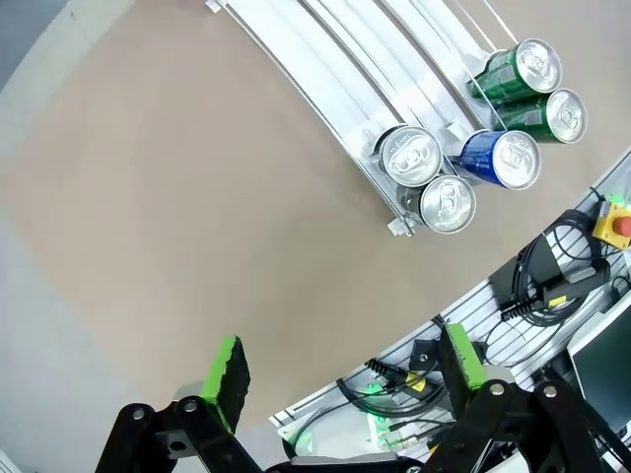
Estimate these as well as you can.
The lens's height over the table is 42cm.
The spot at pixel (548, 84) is 14cm above the table.
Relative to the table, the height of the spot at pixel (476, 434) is 36cm.
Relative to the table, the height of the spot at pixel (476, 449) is 37cm.
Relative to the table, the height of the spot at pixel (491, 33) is 0cm.
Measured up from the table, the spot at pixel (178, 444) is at 35cm.
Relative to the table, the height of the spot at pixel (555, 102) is 14cm.
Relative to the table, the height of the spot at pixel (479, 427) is 36cm.
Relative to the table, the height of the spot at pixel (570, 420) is 36cm.
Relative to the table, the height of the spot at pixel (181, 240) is 0cm.
